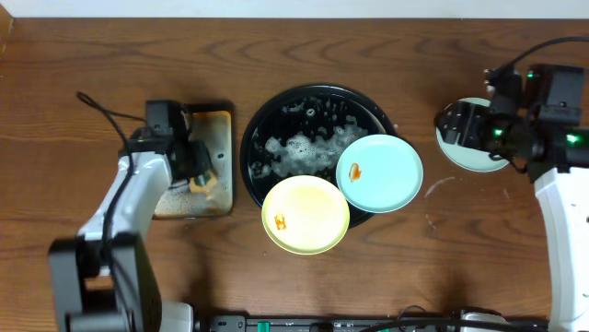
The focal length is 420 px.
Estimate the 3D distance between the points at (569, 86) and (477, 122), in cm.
13.8
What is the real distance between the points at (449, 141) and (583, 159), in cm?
21.2
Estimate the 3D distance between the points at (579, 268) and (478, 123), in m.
0.27
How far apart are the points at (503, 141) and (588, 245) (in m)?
0.21
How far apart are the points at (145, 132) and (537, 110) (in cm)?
57.7
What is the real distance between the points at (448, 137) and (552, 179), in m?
0.20
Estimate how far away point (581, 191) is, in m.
0.45
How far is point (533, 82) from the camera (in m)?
0.54
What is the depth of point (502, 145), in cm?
59.5
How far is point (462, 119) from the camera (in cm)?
64.5
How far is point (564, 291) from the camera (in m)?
0.43
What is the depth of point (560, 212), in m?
0.45
